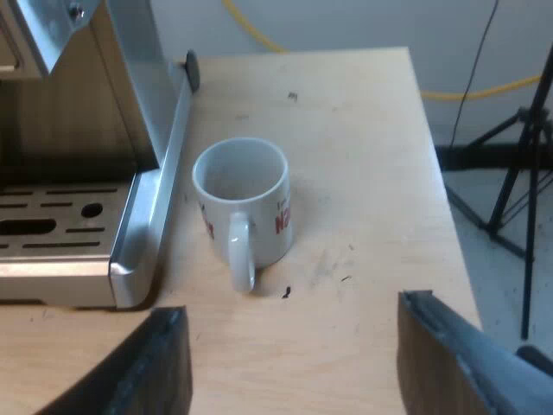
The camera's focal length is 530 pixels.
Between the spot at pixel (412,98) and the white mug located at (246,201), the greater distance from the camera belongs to the spot at pixel (412,98).
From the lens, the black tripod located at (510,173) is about 1270 millimetres away.
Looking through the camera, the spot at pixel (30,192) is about 498 millimetres away.
